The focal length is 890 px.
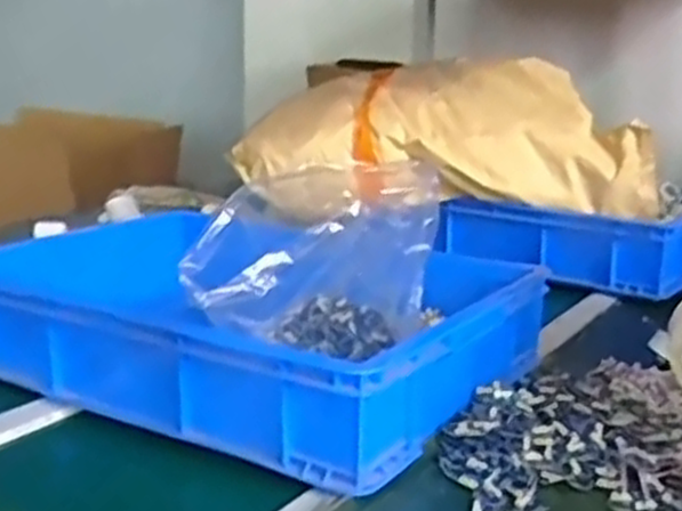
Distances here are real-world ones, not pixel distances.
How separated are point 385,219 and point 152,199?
1.082 meters

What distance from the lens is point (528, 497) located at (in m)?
0.759

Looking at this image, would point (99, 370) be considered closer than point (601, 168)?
Yes

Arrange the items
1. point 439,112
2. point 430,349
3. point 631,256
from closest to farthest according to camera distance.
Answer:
point 430,349 < point 631,256 < point 439,112

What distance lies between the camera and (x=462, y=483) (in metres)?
0.788

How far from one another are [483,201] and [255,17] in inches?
56.51

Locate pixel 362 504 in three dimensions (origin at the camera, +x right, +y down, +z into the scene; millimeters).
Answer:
(18, 207, 738)

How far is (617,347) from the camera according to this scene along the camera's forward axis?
115.4 centimetres

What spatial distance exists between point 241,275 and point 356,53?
1778 millimetres

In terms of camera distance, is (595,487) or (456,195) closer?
(595,487)

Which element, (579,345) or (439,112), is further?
(439,112)

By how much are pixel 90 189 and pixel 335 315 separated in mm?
1739

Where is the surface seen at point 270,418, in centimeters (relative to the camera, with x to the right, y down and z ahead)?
(-6.2, 14.3, 78.8)

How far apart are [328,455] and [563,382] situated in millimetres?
325

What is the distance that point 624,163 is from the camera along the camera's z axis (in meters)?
1.372

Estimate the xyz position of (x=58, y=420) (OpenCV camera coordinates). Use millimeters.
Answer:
(-282, 165, 909)

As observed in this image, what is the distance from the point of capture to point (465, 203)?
1.463m

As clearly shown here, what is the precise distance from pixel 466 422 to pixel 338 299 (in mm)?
221

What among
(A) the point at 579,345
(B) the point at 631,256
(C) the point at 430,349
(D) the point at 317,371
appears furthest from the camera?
(B) the point at 631,256

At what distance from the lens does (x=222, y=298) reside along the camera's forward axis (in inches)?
30.60

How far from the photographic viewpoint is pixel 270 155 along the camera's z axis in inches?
54.91

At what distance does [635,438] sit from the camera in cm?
85.0

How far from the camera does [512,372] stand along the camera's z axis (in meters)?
0.960
